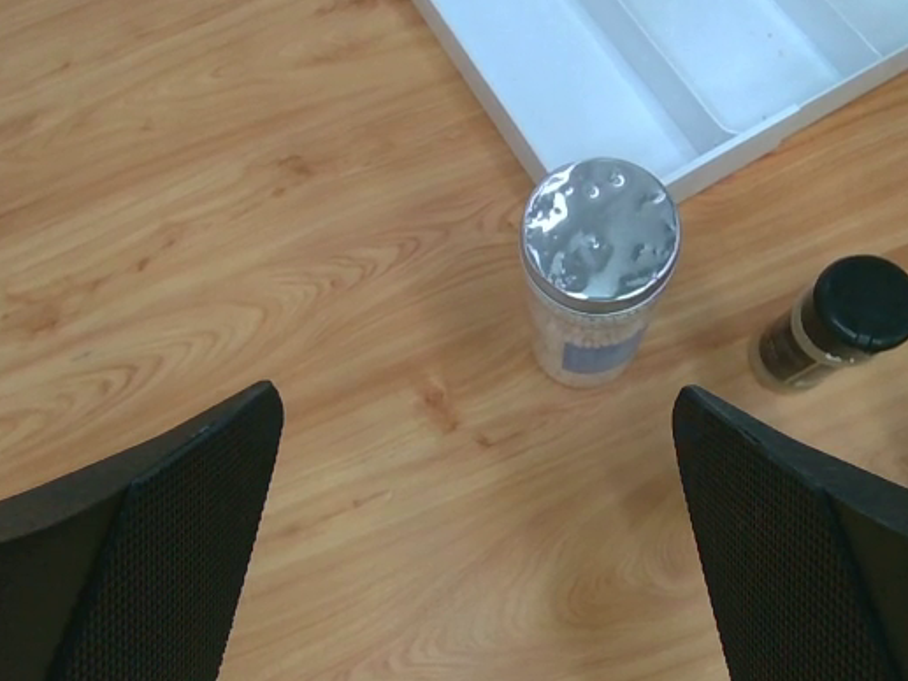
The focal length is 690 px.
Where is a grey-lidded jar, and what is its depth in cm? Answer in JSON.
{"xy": [599, 239], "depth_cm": 24.3}
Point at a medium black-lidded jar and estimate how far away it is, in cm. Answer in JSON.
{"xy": [861, 309], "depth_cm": 27.0}
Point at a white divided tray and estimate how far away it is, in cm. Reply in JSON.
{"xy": [657, 25], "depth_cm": 43.5}
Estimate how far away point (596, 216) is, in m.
0.24
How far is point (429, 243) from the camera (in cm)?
41.1
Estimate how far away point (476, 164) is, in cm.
42.4
